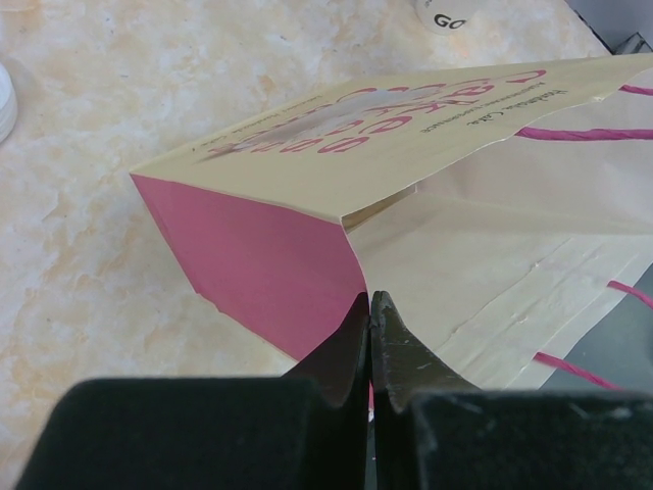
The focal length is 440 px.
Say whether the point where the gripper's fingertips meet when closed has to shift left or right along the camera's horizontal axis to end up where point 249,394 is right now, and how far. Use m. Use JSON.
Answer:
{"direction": "left", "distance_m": 0.021}

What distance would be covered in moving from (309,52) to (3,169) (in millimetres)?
292

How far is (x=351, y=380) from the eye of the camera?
0.250 feet

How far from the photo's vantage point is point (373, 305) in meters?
0.128

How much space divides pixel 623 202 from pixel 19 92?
46.9 centimetres

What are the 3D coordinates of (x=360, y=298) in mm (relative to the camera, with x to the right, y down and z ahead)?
(11, 16, 133)

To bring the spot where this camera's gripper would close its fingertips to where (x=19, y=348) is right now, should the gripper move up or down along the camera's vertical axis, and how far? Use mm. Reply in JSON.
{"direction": "down", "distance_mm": 59}

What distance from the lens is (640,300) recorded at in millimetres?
514

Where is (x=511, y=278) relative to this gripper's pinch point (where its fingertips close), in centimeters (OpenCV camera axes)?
(9.6, 0.1, 10.8)

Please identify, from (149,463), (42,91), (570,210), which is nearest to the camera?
(149,463)

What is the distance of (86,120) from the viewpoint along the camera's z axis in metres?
0.398

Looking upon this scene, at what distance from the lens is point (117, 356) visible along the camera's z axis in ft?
1.210

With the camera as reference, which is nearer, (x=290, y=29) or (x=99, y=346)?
(x=99, y=346)

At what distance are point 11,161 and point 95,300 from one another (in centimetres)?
13.0

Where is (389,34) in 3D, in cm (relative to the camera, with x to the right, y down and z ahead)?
(7.2, -24.1, 49.8)

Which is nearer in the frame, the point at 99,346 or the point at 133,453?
the point at 133,453

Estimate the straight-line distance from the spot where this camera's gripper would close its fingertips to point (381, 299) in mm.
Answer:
16

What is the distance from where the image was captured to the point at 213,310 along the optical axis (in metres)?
0.393

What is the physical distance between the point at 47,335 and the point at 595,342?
54.3cm

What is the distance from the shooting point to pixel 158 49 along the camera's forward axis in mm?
427

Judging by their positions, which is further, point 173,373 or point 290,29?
point 290,29

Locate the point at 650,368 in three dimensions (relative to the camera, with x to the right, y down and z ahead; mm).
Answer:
(395, 151, 496)

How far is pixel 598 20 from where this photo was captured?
24.95 inches

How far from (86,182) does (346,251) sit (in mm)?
337

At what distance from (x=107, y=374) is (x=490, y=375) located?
0.296 meters

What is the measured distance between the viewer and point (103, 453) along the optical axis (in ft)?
0.104

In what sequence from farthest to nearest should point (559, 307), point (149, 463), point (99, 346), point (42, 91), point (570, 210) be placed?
point (42, 91) > point (99, 346) > point (570, 210) > point (559, 307) > point (149, 463)
